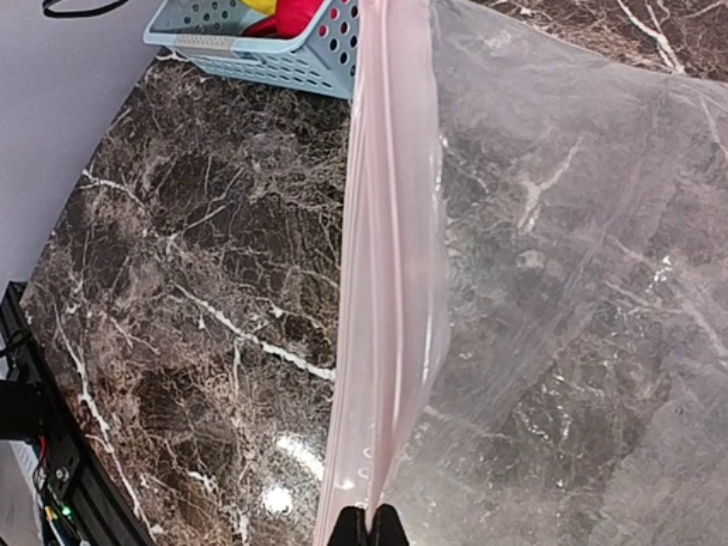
(1) Order the point at (599,328) and the point at (17,521) by distance to the camera: which is closest?
Solution: the point at (599,328)
(2) camera to the point at (551,76) distance pls
Answer in mm. A rough figure will do.
Solution: ~279 mm
(3) What is the depth value of the point at (647,315)? Answer in mm. A rough figure will do.
Solution: ~221 mm
(4) the depth at the point at (566,346)? Answer in mm. A rough figure will do.
Solution: ~236 mm
(5) So how far away from us is the point at (687,479) in this picture? Answer in mm. A rough figure will do.
Solution: ~189 mm
(6) Calculate the distance from the point at (566,346) to the point at (551,76). Answer in mm. A rough figure will do.
Solution: ~172 mm
(7) distance from camera to the point at (516,349)? Answer in mm. A rough figure will do.
Solution: ~248 mm
(8) Calculate the distance from the point at (647,315) to the point at (687,479). Answer in mm. A rough figure will do.
Solution: ~89 mm
